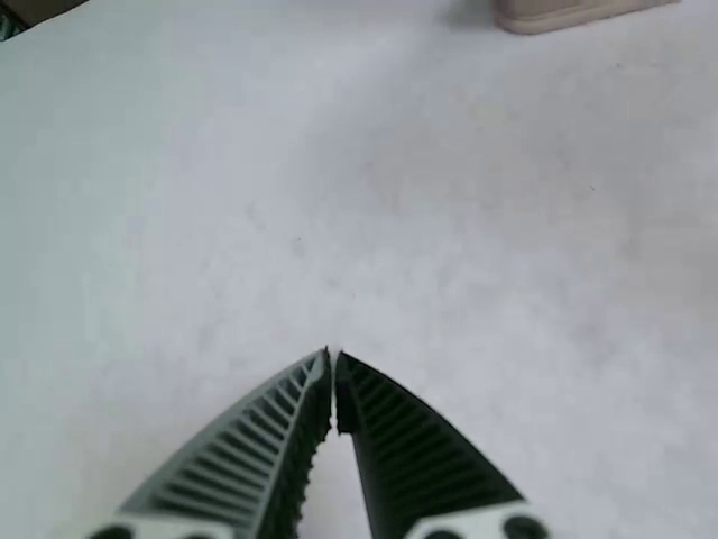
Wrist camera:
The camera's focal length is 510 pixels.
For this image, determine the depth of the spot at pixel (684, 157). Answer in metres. Estimated at 0.167 metres.
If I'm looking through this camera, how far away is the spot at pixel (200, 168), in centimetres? I'd say 22.1 centimetres.
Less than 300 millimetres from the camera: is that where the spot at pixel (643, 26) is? yep
